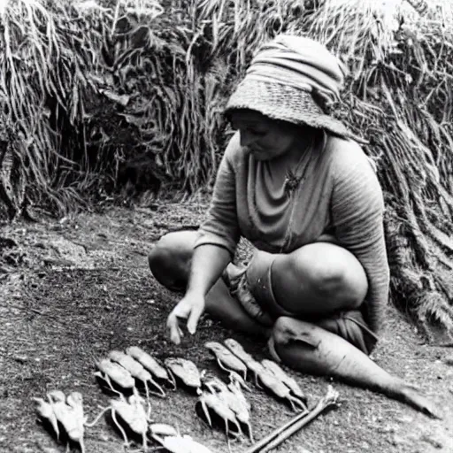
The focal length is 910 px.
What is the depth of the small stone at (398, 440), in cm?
369.5
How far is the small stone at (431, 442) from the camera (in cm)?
370.7
